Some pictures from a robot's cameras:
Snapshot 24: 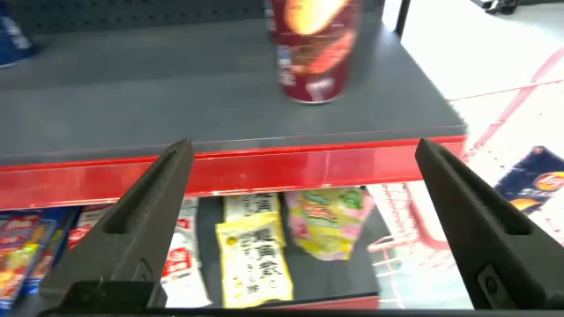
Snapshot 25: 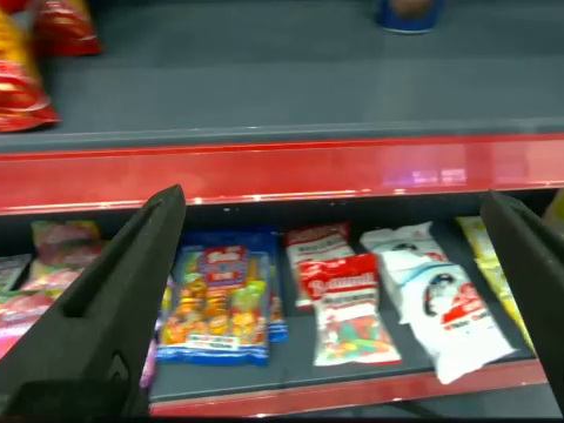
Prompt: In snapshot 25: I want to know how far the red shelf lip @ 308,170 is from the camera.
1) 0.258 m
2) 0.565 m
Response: 1

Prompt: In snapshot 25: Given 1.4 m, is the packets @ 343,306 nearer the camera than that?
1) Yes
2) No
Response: 1

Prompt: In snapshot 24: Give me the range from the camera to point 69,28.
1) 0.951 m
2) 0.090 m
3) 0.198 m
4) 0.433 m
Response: 4

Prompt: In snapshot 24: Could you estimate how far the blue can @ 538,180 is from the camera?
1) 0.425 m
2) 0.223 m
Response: 1

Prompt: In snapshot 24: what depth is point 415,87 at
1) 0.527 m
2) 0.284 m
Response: 2

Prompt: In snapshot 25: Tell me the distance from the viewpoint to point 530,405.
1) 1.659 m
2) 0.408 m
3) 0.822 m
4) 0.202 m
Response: 3

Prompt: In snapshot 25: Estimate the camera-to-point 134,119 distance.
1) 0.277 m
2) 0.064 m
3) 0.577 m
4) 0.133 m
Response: 1

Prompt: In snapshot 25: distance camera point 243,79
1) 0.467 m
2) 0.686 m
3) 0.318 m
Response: 3

